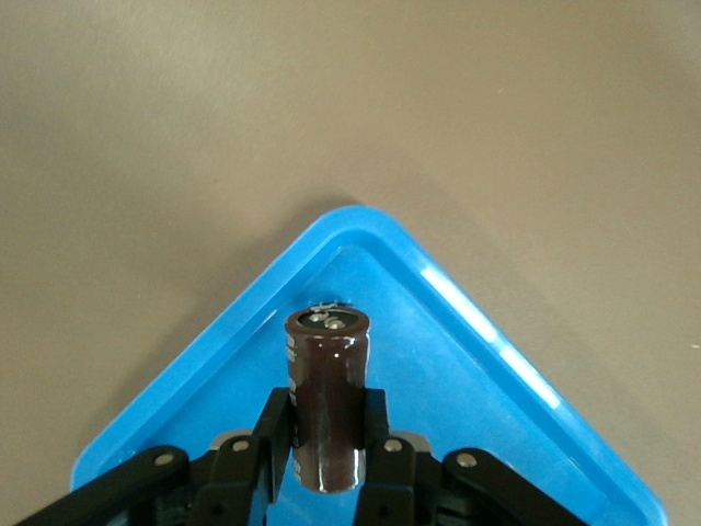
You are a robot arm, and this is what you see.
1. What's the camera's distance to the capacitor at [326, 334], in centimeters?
14.0 centimeters
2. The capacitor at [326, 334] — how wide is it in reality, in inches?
1.0 inches
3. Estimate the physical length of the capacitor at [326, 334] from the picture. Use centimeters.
6.7 centimeters
